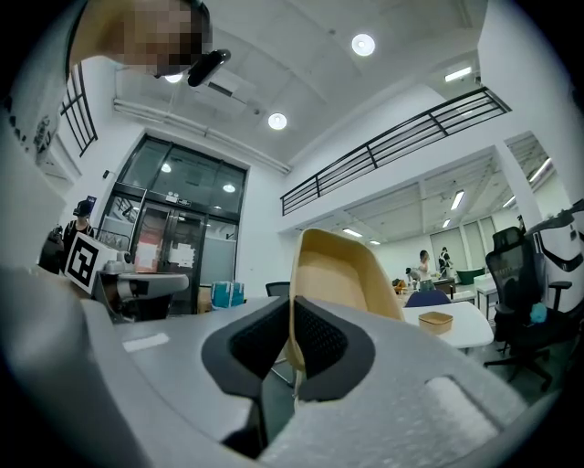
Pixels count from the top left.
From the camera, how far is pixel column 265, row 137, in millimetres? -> 3809
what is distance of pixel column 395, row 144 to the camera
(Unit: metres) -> 2.007
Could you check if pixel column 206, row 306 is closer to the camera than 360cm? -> Yes.
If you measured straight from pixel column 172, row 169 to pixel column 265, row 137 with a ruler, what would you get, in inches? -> 112.4
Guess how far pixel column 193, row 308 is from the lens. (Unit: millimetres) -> 2529
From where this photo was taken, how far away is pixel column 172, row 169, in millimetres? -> 2833
